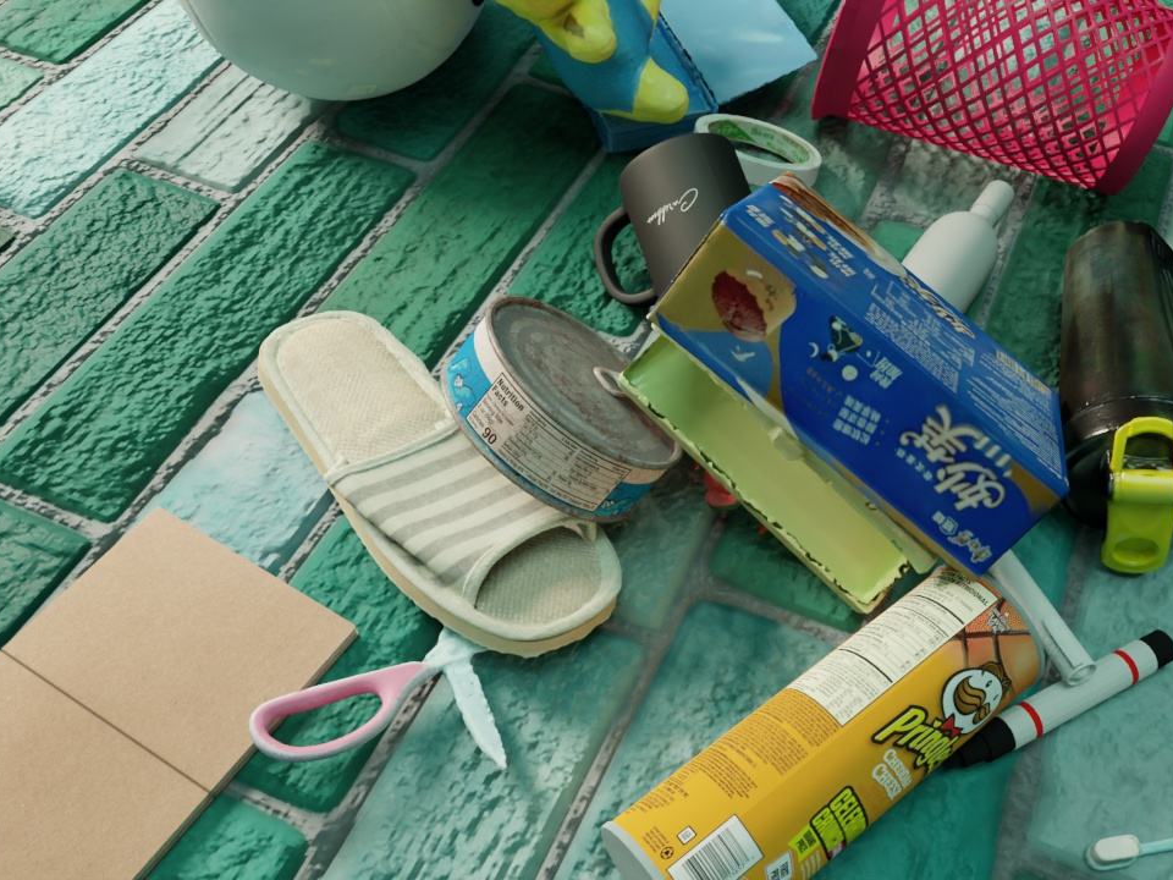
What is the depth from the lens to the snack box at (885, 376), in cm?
58.4
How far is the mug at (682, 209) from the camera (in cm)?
71.7
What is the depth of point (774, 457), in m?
0.56
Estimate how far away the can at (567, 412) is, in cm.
60.8
